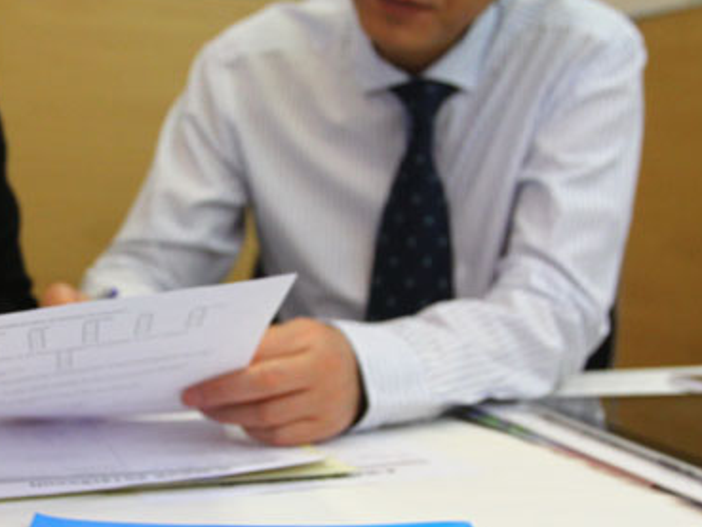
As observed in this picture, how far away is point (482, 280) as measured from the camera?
124 centimetres

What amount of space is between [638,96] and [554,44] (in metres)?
0.11

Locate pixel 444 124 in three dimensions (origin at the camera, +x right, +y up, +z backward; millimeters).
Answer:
(106, 163, -1247)

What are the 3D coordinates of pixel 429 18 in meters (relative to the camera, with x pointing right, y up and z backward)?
(0.08, 0.27, -1.17)

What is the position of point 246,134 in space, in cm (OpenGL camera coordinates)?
(-13, 16, -128)

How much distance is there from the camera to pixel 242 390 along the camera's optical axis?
718 mm

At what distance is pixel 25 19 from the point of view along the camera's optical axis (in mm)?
1885

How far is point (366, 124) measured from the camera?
4.14ft

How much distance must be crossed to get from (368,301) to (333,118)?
232 millimetres

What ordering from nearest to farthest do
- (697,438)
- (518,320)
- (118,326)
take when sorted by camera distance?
(118,326) → (697,438) → (518,320)

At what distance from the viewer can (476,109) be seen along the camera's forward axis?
1242 mm

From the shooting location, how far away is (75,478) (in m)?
0.63

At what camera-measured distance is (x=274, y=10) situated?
53.6 inches

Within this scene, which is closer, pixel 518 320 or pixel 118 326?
pixel 118 326

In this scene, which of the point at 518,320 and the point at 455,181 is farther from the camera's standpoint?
the point at 455,181

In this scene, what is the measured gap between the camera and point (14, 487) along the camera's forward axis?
616 mm

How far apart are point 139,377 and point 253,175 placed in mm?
634

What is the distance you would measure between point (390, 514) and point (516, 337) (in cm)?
36

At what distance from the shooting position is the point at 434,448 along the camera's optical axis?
792mm

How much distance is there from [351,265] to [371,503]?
63 centimetres

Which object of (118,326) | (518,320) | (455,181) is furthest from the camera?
(455,181)

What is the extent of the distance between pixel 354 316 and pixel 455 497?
1.95ft
